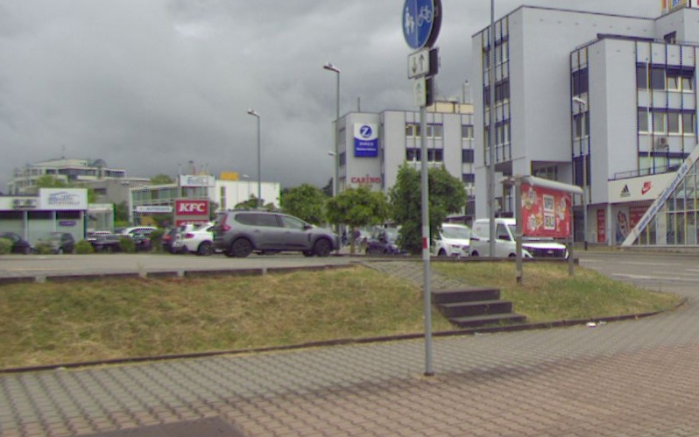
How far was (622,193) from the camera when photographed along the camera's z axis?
54.7 m

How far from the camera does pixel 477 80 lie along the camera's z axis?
68.9m

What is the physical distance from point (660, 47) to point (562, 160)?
10.7 m

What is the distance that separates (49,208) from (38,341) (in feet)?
200

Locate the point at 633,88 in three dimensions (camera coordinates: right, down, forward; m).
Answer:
(19.32, -8.52, 56.93)

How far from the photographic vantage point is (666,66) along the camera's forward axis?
5778 centimetres

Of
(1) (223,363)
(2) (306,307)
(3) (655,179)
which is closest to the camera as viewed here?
(1) (223,363)

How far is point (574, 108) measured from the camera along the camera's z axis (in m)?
61.1

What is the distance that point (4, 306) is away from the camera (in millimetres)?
10106

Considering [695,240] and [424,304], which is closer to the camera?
[424,304]

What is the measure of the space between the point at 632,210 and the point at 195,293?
50637mm

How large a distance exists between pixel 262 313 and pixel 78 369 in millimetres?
2381

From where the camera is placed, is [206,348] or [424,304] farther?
[424,304]

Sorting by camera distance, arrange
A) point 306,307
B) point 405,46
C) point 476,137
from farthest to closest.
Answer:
point 476,137 → point 306,307 → point 405,46

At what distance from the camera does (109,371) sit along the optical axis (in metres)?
8.60

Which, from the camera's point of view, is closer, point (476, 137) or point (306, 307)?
point (306, 307)

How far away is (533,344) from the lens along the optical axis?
31.0 ft

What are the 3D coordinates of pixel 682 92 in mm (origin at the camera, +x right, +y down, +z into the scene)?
(23280, -8593, 57966)

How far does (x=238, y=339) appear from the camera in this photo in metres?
10.1

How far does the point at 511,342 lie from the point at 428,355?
1.31 metres

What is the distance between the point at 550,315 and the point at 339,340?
308 centimetres

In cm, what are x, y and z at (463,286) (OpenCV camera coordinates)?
(155, 88, 1160)

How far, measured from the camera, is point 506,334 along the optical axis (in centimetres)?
1036
